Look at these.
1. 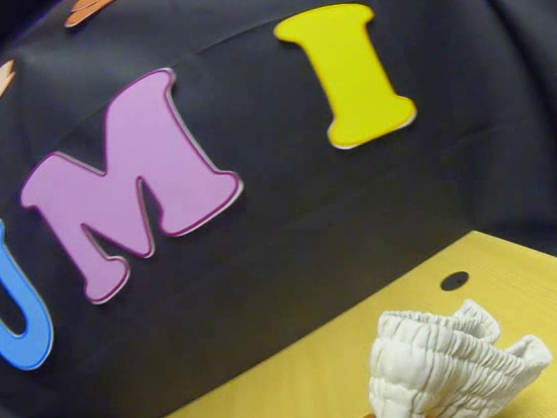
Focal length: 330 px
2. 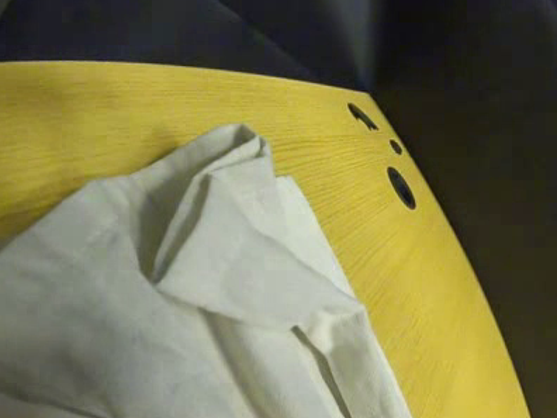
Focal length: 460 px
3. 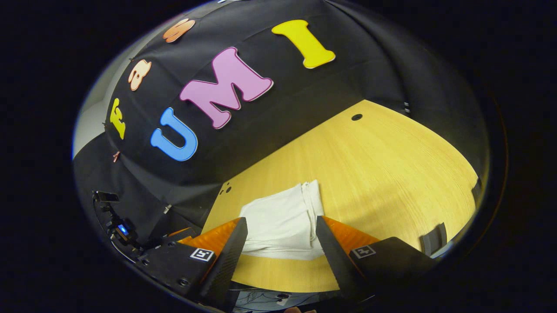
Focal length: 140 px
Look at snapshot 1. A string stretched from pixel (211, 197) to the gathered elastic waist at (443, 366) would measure 48.2 centimeters.
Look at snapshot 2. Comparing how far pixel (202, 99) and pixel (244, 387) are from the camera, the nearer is pixel (244, 387).
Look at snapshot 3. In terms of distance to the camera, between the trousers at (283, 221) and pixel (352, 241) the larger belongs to the trousers at (283, 221).
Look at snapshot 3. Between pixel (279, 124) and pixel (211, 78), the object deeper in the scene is pixel (279, 124).
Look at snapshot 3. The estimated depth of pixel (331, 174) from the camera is 42.1 centimeters.
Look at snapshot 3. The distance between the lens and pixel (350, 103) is 61.1 centimeters.
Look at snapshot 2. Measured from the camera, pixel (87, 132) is 18.0 centimeters away.
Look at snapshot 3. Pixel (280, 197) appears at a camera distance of 47.1 centimeters.
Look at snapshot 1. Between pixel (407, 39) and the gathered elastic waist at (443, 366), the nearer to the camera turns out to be the gathered elastic waist at (443, 366).
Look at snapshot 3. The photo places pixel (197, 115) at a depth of 57.9 centimeters.
